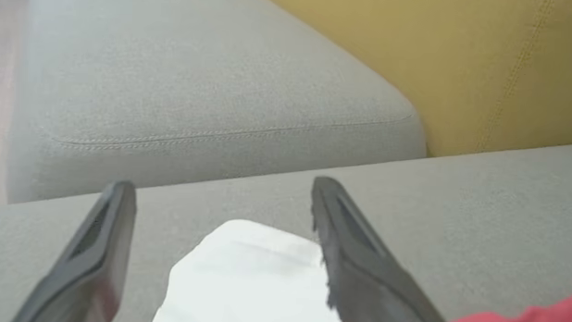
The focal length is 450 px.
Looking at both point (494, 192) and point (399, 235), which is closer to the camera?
point (399, 235)

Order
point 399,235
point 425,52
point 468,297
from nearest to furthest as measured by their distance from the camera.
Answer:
point 468,297 < point 399,235 < point 425,52

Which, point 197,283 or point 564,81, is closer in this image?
point 197,283

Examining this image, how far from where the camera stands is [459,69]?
684 mm

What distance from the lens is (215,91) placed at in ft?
1.893

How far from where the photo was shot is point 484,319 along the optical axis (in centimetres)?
26.3

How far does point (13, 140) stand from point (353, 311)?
0.551 meters

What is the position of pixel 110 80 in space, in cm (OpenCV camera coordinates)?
(-22.2, -10.2, 54.9)

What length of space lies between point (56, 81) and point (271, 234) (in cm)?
40.5

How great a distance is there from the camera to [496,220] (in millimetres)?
391

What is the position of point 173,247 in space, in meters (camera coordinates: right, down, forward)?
(-0.077, 0.059, 0.303)

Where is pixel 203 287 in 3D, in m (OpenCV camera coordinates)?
(-0.050, 0.077, 0.271)

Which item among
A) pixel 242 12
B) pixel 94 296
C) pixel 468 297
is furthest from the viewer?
pixel 242 12

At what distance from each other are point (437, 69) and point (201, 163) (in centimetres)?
40.2

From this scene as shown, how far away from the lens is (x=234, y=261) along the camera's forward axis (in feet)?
0.962

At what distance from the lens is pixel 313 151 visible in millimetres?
592

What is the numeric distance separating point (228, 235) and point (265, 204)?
7.0 cm

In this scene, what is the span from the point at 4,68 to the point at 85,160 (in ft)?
3.737

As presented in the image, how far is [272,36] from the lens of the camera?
0.782 m

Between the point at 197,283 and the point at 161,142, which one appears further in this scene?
the point at 161,142

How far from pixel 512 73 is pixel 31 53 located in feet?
2.277

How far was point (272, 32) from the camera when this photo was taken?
0.805 metres

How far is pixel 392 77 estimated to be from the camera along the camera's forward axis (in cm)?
79.4
